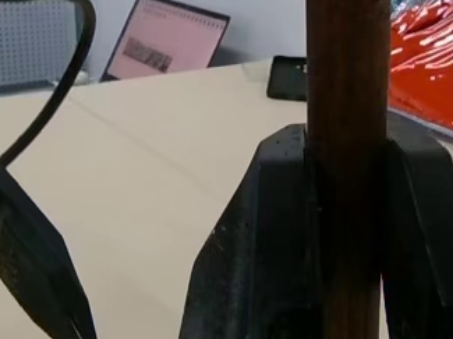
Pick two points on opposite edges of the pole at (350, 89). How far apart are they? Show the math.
Physical size ≈ 1.1 cm
Endpoints: (308, 89), (386, 89)
Apparent size = 386 - 308 = 78 px
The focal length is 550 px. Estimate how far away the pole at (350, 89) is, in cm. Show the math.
Depth = focal length × physical size / apparent size = 550 × 1.1 / 78 = 7.8 cm
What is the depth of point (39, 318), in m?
0.16
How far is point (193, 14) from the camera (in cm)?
106.1
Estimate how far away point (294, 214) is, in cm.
6.9
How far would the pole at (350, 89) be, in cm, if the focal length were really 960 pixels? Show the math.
Depth = focal length × physical size / apparent size = 960 × 1.1 / 78 = 13.5 cm
